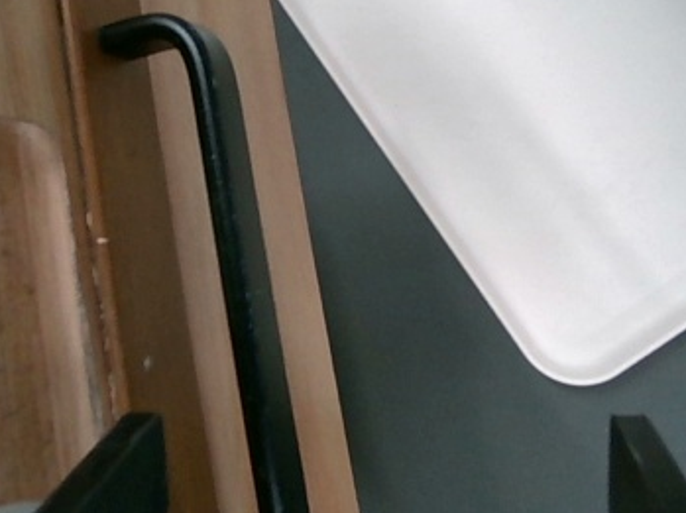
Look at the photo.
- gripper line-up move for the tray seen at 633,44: Right 120 mm, then up 87 mm.
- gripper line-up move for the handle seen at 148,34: Left 59 mm, then up 82 mm.
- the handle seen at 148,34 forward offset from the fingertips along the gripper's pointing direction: 41 mm.
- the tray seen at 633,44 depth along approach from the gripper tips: 266 mm.
